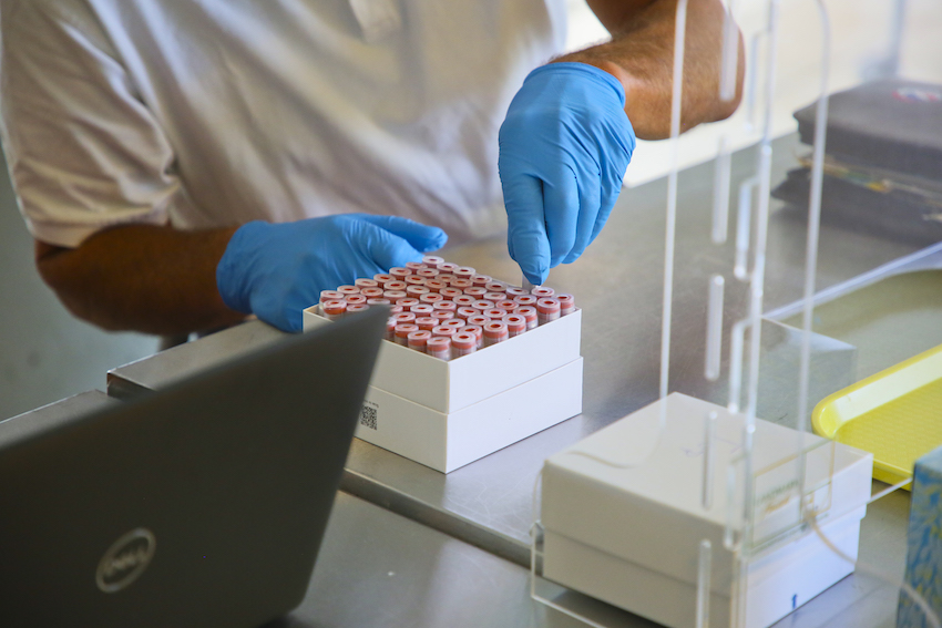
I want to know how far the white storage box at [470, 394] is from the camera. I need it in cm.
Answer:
77.8 centimetres.
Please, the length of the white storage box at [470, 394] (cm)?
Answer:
13.0 centimetres.
